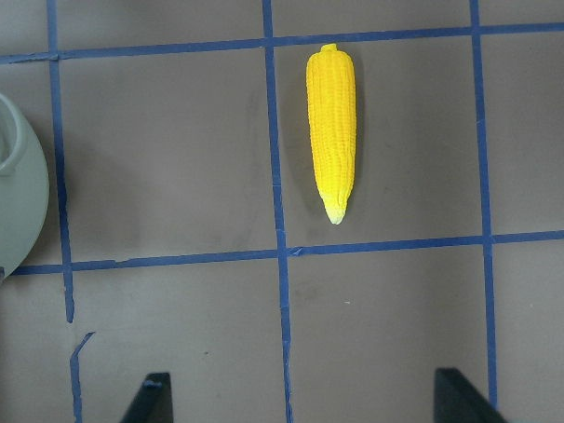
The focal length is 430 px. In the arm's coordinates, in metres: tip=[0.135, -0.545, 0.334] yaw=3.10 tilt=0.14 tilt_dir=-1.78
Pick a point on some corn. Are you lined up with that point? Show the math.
Corn: pixel (329, 74)
Spot straight below the gripper: (275, 286)
Gap right in the image ≈ 0.058 m
Gap up in the image ≈ 0.222 m
Image right, in the arm's axes = (cos(yaw), sin(yaw)) = (cos(3.10), sin(3.10)) = (-0.999, 0.042)
Image up, in the arm's axes = (-sin(yaw), cos(yaw)) = (-0.042, -0.999)
Move = gap right × image right + gap up × image up = 0.058 × (-0.999, 0.042) + 0.222 × (-0.042, -0.999) = (-0.067, -0.219) m
Target = tip + move = (0.135, -0.545) + (-0.067, -0.219) = (0.068, -0.764) m
Distance to move = √((-0.067)² + (-0.219)²) = 0.229 m
Lined up (within 0.02 m)? 0.229 ≥ 0.02, so no
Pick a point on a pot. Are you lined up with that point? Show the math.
Pot: pixel (8, 177)
Spot straight below the gripper: (275, 286)
Gap right in the image ≈ -0.236 m
Gap up in the image ≈ 0.112 m
Image right, in the arm's axes = (cos(yaw), sin(yaw)) = (cos(3.10), sin(3.10)) = (-0.999, 0.042)
Image up, in the arm's axes = (-sin(yaw), cos(yaw)) = (-0.042, -0.999)
Move = gap right × image right + gap up × image up = -0.236 × (-0.999, 0.042) + 0.112 × (-0.042, -0.999) = (0.231, -0.122) m
Target = tip + move = (0.135, -0.545) + (0.231, -0.122) = (0.366, -0.667) m
Distance to move = √(0.231² + (-0.122)²) = 0.261 m
Lined up (within 0.02 m)? 0.261 ≥ 0.02, so no
